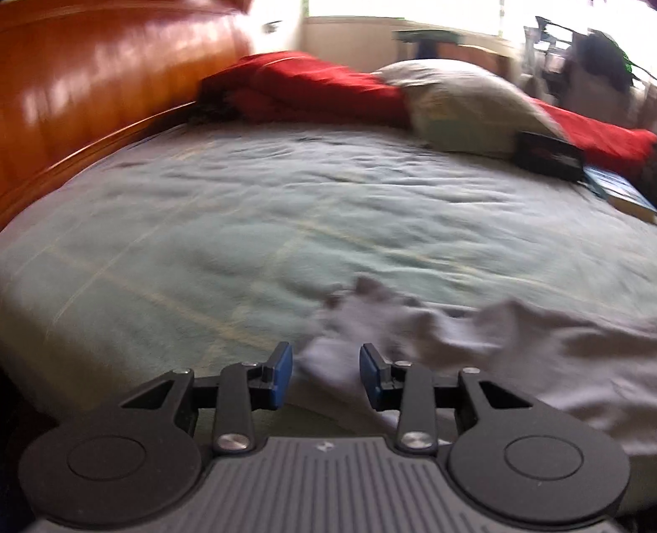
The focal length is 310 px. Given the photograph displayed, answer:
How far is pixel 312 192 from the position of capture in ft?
1.244

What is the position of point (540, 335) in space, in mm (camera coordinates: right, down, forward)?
(162, 51, 195)

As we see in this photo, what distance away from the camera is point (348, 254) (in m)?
0.279

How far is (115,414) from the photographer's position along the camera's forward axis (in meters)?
0.060

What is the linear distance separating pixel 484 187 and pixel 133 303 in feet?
1.650

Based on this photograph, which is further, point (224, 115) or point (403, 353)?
point (224, 115)

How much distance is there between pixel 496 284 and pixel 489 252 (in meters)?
0.055

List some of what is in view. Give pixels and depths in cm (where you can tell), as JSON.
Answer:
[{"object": "pillow", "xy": [462, 106], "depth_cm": 61.6}, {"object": "black box", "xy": [551, 155], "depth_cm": 55.7}, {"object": "red blanket", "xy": [303, 90], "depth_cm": 75.6}, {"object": "book", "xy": [622, 190]}]

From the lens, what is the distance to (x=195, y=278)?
0.801ft

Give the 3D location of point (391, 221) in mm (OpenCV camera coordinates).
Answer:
(68, -49, 330)

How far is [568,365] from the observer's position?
0.172 metres

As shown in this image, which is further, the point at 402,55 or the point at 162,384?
the point at 402,55

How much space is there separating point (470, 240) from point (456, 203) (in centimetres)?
10.2

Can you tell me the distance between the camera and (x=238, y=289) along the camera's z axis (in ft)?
0.773

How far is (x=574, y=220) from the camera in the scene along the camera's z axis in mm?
385

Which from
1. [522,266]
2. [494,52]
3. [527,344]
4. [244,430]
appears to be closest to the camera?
[244,430]

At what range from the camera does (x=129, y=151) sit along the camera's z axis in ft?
2.126

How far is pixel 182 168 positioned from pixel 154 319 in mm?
372
